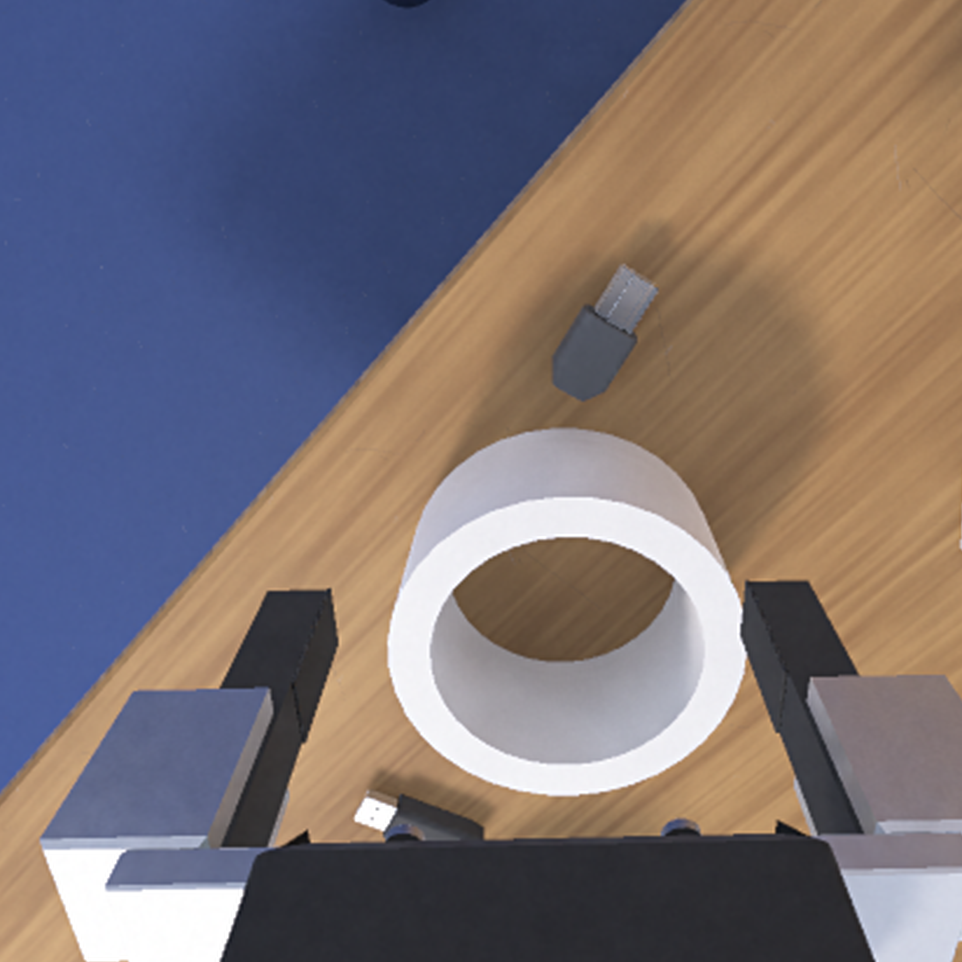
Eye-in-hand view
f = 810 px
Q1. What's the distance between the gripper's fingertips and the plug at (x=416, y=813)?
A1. The plug at (x=416, y=813) is 16.8 centimetres away.

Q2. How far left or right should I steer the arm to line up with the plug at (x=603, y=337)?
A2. Roughly 1.9 centimetres right.

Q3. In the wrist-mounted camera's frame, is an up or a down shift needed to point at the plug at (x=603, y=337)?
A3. Head up to aim at the plug at (x=603, y=337).

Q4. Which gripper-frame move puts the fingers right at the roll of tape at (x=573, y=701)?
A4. 1.2 centimetres right, 8.3 centimetres down and 6.4 centimetres forward in the hand's frame.

